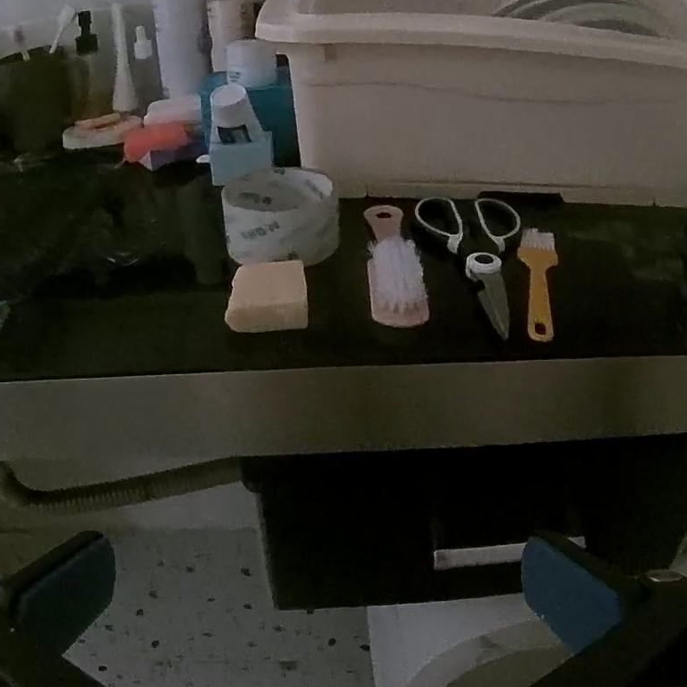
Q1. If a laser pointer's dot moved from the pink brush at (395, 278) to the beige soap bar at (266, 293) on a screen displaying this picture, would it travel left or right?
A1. left

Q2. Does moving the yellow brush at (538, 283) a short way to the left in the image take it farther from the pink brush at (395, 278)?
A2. no

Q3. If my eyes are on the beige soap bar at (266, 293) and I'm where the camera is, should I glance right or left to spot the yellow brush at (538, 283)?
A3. right

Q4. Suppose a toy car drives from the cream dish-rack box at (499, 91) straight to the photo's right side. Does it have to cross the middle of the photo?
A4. no

